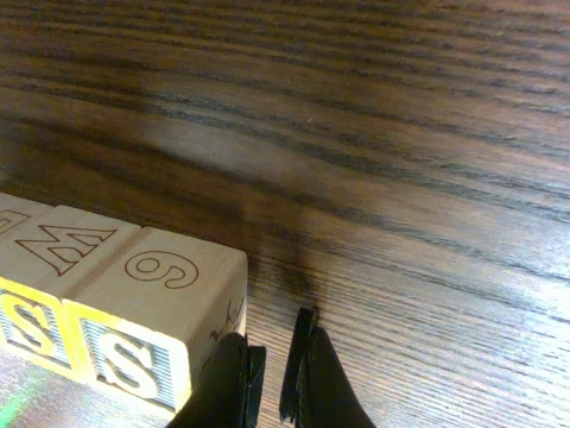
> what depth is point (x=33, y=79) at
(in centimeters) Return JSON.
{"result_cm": 8.9}
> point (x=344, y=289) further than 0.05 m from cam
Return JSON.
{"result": true}
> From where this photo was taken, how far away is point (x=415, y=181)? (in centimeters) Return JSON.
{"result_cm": 7.4}
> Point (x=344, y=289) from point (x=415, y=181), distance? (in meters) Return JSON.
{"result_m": 0.031}
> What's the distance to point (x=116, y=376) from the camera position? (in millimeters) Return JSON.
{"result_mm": 83}
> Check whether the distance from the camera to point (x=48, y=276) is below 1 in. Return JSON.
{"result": false}
